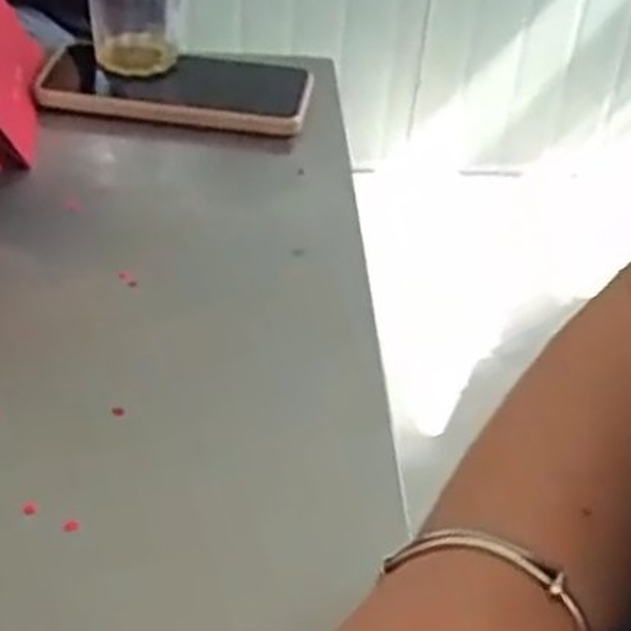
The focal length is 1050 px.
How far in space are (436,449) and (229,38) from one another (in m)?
1.046

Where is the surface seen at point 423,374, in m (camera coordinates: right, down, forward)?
(0.227, 0.124, 2.239)

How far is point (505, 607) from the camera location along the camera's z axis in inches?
10.32

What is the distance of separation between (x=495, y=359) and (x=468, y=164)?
0.579 m

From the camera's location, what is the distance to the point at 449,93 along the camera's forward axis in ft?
7.031

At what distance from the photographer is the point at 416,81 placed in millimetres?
2134

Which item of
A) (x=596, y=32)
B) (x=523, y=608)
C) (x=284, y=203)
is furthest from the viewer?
(x=596, y=32)

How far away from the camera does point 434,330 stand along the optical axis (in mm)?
2236

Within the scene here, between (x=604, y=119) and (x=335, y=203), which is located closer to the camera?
(x=335, y=203)

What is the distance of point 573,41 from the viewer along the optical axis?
213.5 centimetres

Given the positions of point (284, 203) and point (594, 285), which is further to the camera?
point (594, 285)

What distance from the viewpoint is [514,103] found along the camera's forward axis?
218.1 cm

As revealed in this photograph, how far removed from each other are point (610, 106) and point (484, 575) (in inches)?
81.55

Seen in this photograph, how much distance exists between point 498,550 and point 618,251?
84.27 inches

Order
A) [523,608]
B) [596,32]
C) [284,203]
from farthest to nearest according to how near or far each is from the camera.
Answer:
[596,32] → [284,203] → [523,608]

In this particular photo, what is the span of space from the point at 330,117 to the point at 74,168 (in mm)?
163

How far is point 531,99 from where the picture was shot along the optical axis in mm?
2186

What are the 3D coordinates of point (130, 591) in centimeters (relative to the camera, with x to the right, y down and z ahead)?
(-9.7, 14.5, 54.3)

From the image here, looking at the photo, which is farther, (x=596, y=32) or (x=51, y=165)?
(x=596, y=32)

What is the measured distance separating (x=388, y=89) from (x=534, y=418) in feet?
6.113

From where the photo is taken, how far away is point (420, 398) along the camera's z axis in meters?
2.238

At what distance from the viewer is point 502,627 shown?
0.849 feet

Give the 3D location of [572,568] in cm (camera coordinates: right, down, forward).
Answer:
(6.7, 6.7, 28.2)
